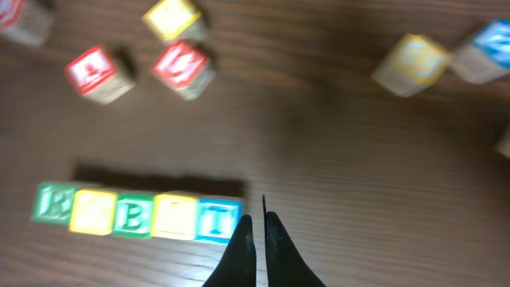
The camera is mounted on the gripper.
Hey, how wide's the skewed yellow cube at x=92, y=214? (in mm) 32 millimetres
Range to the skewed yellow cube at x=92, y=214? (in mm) 187 millimetres
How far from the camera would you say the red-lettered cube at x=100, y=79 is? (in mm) 199 millimetres
